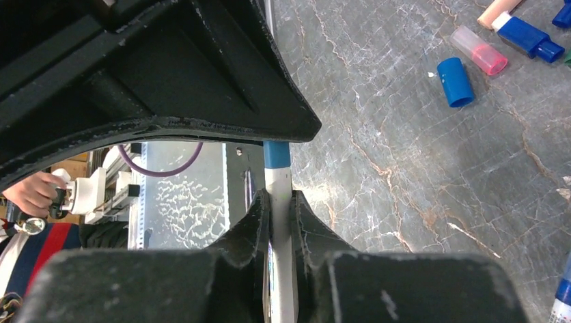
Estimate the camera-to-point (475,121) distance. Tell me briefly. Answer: Depth: 19 centimetres.
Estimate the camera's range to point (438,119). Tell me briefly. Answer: Somewhere near 21 centimetres.
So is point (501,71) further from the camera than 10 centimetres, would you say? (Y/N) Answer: Y
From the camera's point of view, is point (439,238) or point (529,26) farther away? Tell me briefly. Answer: My answer is point (439,238).
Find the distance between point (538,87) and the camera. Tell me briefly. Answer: It's about 17 centimetres away.
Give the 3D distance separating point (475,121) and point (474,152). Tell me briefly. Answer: roughly 2 centimetres
